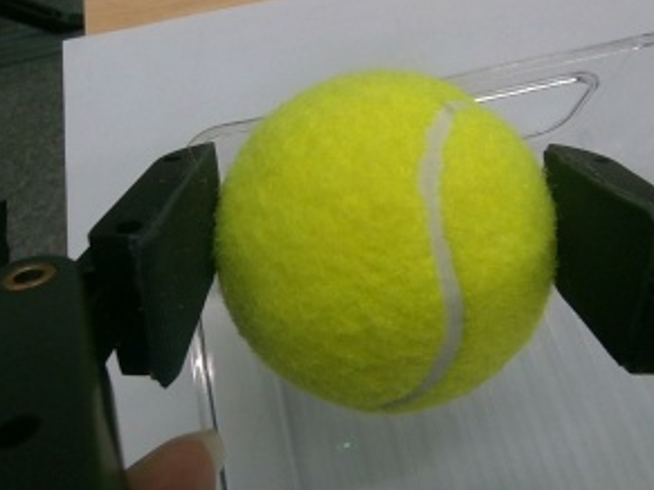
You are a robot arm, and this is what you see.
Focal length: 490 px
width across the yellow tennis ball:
6.7 centimeters
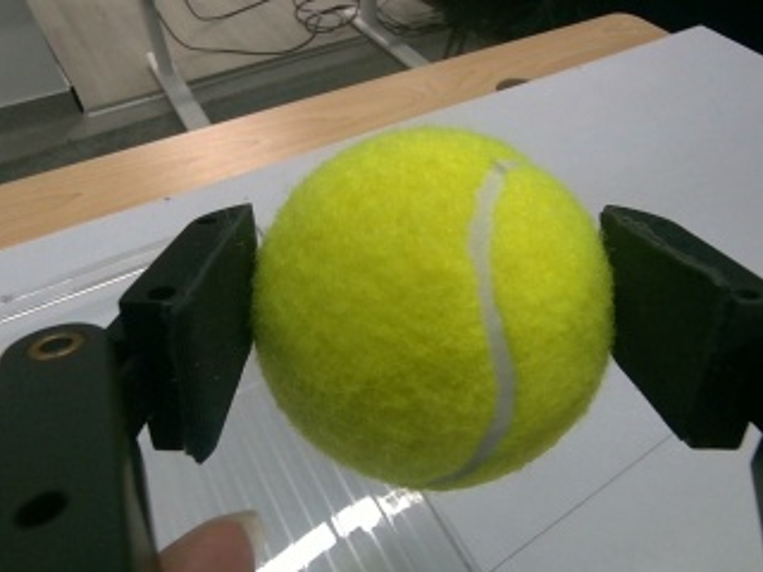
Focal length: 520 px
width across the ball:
6.6 centimeters
